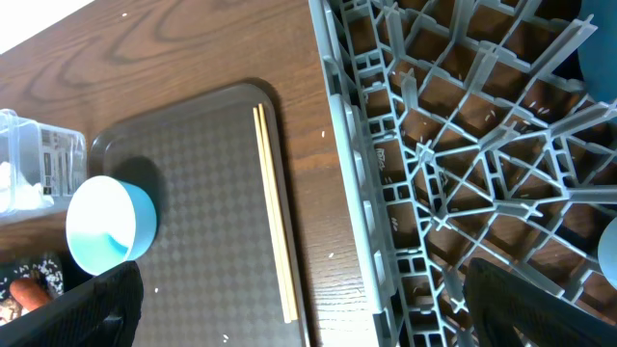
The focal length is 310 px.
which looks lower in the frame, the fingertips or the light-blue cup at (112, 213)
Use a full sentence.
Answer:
In the frame, the fingertips appear lower than the light-blue cup at (112, 213).
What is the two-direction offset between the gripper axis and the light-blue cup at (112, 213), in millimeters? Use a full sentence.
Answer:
The in-plane displacement from the gripper axis to the light-blue cup at (112, 213) amounts to 267 millimetres to the left and 157 millimetres down.
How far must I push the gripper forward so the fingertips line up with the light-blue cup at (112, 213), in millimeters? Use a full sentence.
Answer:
The approach depth from the fingertips to the light-blue cup at (112, 213) is about 290 millimetres.
